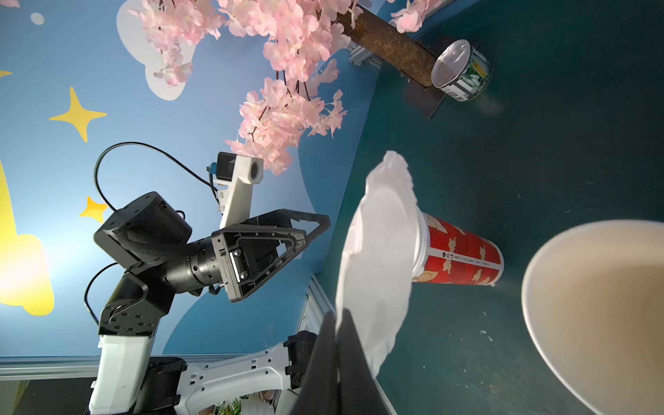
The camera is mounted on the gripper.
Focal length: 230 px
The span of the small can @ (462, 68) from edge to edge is 94 mm.
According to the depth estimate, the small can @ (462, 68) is 372 mm from the camera.
